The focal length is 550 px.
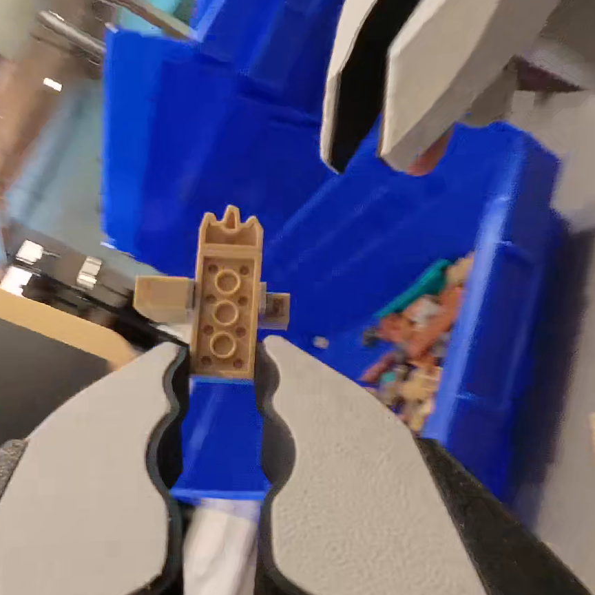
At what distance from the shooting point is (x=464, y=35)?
0.12 m

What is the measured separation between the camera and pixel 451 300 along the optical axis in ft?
1.16

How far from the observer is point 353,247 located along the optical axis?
1.356 feet

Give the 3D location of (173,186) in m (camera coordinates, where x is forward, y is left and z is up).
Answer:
(0.472, 0.108, 0.087)

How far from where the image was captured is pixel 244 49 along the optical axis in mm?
377

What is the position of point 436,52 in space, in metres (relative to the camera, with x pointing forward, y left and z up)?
(0.127, -0.026, 0.047)

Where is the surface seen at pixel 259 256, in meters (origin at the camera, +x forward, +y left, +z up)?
(0.141, 0.011, 0.009)

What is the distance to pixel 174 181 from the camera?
1.528ft

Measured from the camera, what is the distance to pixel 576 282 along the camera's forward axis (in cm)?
29.0

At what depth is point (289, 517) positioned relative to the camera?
76 millimetres

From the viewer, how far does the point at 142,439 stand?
0.09m

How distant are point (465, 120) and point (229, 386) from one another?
1.147 feet

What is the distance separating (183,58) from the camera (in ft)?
1.20
